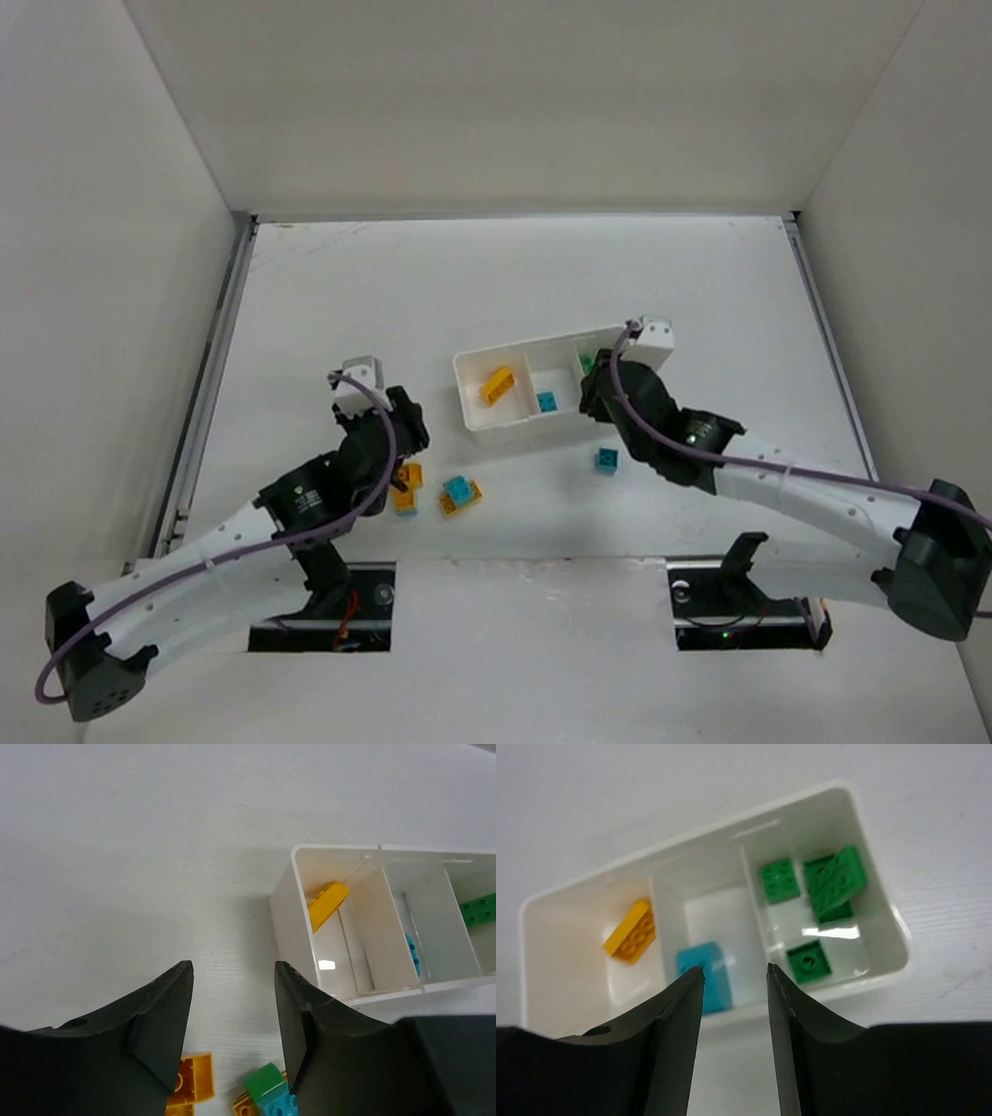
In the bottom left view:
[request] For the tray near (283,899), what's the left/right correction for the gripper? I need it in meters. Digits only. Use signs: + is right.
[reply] 0.039
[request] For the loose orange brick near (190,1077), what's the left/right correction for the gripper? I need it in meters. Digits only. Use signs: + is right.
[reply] -0.037
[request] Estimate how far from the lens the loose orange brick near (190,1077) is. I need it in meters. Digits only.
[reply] 0.214
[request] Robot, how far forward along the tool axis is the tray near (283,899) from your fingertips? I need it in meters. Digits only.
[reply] 0.131
